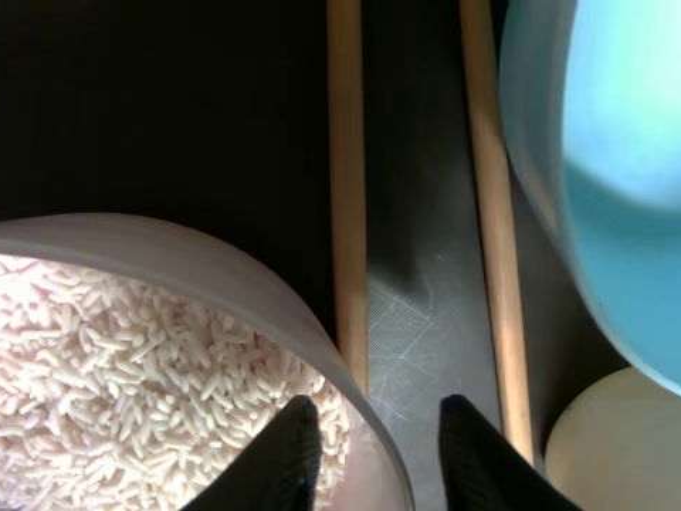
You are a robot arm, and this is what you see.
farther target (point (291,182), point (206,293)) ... point (291,182)
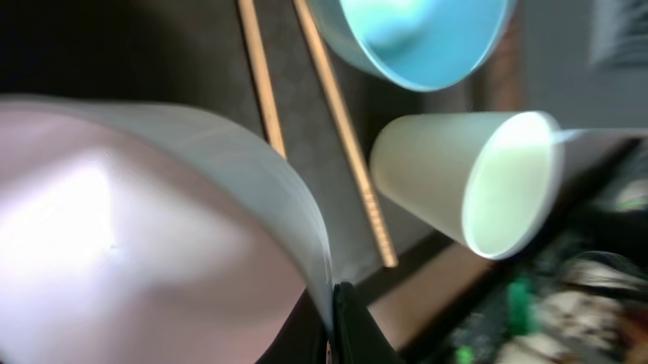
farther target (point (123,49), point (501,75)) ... point (501,75)
